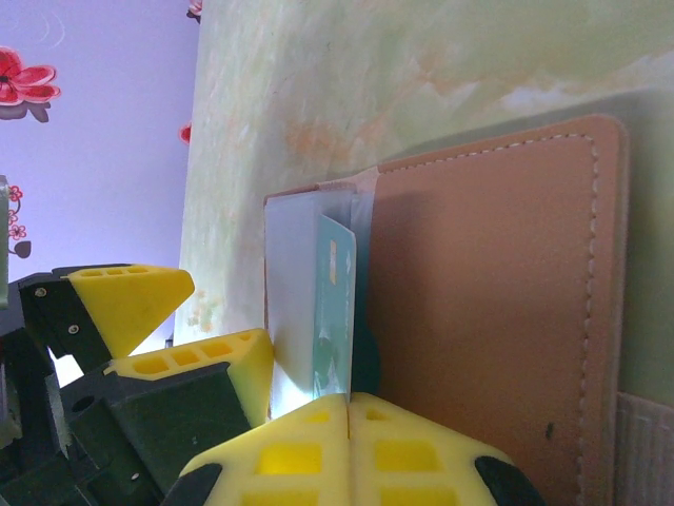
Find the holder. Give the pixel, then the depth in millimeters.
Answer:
(484, 317), 82 millimeters

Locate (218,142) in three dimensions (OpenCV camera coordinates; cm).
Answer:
(-10.8, -9.8, 36.3)

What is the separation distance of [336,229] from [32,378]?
0.465 ft

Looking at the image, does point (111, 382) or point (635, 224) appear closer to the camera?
point (635, 224)

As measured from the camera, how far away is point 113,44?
21.95 inches

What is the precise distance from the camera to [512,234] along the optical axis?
0.256ft

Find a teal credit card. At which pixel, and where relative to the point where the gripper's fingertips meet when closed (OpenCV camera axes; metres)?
[335,306], offset (-0.003, -0.022, 0.020)

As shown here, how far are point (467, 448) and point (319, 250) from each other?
75 millimetres

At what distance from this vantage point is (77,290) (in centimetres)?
21.2

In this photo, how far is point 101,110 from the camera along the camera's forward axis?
56.3 centimetres

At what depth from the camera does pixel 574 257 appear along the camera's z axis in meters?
0.07

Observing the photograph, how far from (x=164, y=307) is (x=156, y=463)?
0.419ft

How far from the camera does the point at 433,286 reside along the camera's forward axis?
0.315ft

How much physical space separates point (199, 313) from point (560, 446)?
0.37 metres

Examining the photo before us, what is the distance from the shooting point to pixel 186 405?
0.426 feet

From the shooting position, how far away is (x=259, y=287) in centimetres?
22.8

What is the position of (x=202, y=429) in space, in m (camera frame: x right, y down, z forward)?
(-0.046, 0.058, 0.136)

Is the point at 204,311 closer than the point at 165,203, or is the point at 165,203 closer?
the point at 204,311

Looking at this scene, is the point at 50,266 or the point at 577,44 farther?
the point at 50,266
